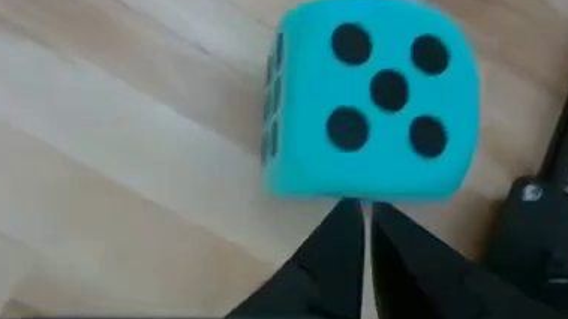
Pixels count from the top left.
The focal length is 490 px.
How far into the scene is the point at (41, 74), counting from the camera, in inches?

That's 9.5 inches.

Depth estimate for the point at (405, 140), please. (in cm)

Around 18.2 centimeters.

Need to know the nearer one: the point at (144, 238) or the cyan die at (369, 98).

The cyan die at (369, 98) sits closer.

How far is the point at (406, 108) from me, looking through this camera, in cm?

Roughly 18.3 centimeters.

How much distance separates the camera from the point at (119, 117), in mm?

It's about 245 millimeters away.

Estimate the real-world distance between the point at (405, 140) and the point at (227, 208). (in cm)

About 10.4 centimeters.

